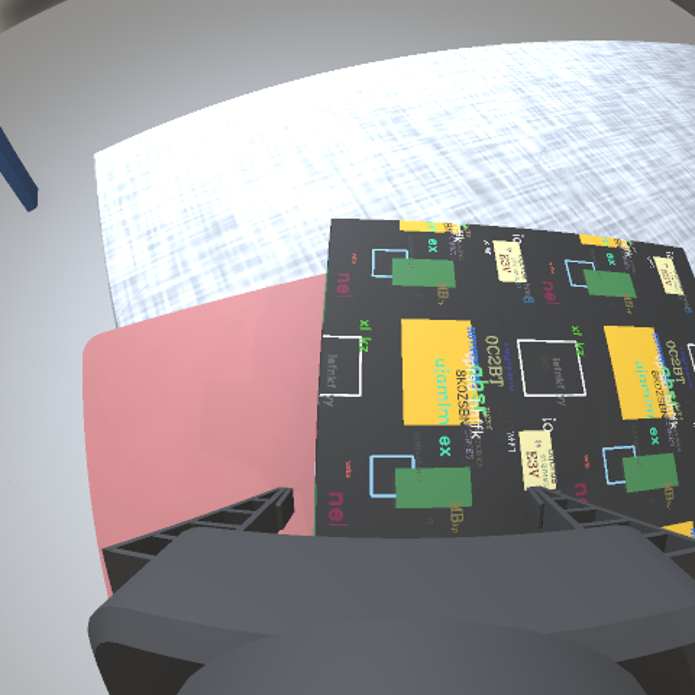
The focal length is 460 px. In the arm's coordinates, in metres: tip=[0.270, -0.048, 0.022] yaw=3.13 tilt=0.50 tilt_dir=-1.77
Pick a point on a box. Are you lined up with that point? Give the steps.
Box: pixel (524, 390)
Going straight down, the gripper lands at: (403, 510)
Error right in the image ≈ 0.050 m
Error up in the image ≈ 0.048 m
Image right, in the arm's axes = (cos(yaw), sin(yaw)) = (cos(3.13), sin(3.13)) = (-1.000, 0.012)
Image up, in the arm's axes = (-sin(yaw), cos(yaw)) = (-0.012, -1.000)
Move = error right × image right + error up × image up = 0.050 × (-1.000, 0.012) + 0.048 × (-0.012, -1.000) = (-0.051, -0.047) m
Target = tip + move = (0.270, -0.048) + (-0.051, -0.047) = (0.219, -0.095) m
Length of the move = √((-0.051)² + (-0.047)²) = 0.069 m
Lined up (within 0.02 m)? 0.069 ≥ 0.02, so no
